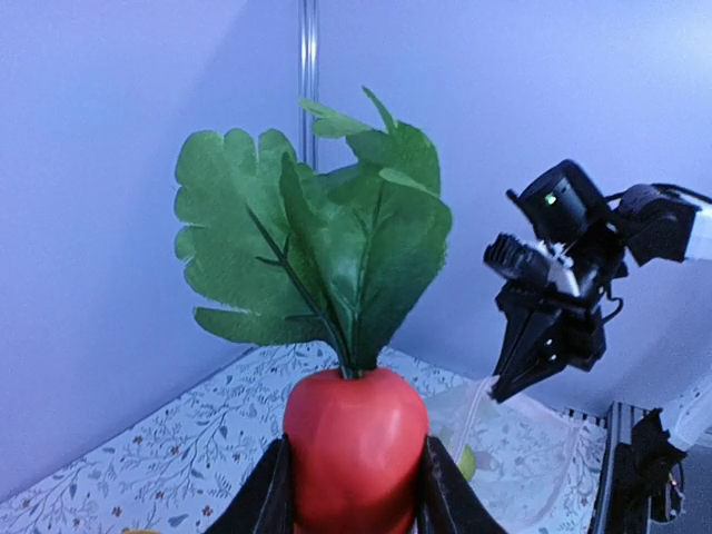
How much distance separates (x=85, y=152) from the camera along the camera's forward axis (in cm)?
41.7

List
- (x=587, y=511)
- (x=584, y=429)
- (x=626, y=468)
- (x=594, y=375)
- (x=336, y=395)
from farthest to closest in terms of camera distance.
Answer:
(x=594, y=375)
(x=584, y=429)
(x=626, y=468)
(x=587, y=511)
(x=336, y=395)

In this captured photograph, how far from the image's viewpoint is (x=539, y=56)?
49.9 centimetres

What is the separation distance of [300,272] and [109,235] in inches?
20.26

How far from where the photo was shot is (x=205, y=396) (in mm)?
638

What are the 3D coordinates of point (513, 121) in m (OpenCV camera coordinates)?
(0.267, -0.234, 0.564)

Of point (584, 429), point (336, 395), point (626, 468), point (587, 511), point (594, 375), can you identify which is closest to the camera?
point (336, 395)

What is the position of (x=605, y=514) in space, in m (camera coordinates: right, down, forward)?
(0.371, 0.369, 0.385)

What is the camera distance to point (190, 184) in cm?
11.1

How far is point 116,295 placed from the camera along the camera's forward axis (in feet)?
1.67

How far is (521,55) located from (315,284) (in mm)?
609

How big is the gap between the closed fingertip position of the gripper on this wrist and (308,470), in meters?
0.02

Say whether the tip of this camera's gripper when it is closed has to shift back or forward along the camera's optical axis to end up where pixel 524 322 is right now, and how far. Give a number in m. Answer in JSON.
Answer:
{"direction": "forward", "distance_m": 0.199}

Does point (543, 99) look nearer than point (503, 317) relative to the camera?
Yes

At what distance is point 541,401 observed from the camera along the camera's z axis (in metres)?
0.67

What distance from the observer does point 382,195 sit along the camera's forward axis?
97mm

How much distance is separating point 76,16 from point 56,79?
0.302 ft

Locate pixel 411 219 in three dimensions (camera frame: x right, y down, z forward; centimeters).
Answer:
(1.5, -1.1, 9.4)

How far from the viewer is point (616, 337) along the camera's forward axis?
1.857ft

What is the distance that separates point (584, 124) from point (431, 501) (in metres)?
0.62

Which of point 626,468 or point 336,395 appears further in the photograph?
point 626,468

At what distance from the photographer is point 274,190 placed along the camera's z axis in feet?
0.35

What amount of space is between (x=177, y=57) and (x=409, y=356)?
27.64 inches

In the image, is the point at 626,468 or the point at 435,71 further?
the point at 435,71

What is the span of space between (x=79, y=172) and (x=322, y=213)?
498 millimetres

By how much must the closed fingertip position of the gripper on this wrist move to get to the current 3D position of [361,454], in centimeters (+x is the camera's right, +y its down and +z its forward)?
(0.1, -0.9, -1.6)

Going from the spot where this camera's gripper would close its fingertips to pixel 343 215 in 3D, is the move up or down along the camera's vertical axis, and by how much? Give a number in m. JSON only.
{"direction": "up", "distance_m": 0.064}
